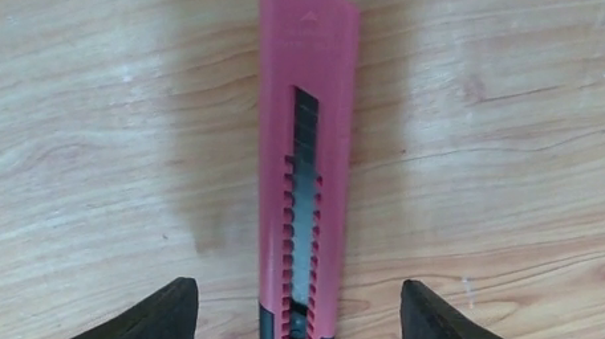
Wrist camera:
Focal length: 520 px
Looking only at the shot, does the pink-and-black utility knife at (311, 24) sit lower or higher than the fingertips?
higher
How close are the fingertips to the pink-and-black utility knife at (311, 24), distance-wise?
0.073 metres
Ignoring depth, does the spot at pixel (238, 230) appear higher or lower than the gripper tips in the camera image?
higher
